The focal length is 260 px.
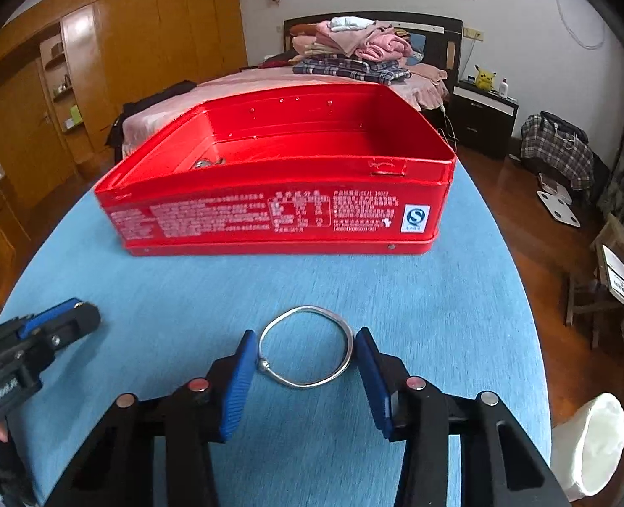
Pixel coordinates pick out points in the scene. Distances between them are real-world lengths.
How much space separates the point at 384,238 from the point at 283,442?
0.408 ft

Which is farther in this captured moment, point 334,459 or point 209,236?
point 209,236

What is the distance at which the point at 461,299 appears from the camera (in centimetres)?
13.6

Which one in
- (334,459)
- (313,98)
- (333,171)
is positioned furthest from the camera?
(313,98)

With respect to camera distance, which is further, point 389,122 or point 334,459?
point 389,122

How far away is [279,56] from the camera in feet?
6.65

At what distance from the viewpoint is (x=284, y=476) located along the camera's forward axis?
0.260 ft

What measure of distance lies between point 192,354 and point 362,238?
0.12m

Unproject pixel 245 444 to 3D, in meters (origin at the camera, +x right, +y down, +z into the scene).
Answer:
(-0.030, 0.085, 0.090)

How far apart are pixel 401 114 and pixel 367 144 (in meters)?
0.08

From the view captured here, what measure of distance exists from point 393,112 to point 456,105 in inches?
68.94

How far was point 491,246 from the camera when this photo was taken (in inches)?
6.44

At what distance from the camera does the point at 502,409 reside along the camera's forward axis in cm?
5.1

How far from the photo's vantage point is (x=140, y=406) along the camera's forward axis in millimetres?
61

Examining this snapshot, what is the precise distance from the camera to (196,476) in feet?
0.13

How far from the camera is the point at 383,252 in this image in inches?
6.35

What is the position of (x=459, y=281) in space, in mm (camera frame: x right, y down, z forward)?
(95, 17, 145)

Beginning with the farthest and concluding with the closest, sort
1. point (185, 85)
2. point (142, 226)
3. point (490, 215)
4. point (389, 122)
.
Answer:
point (185, 85), point (389, 122), point (490, 215), point (142, 226)

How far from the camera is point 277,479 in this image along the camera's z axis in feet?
0.26

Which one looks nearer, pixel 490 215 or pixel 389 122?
pixel 490 215

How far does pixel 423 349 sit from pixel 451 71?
2.29 meters

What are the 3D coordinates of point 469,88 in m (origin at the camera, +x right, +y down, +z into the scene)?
(1.076, -1.150, 1.256)

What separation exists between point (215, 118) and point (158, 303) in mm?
272
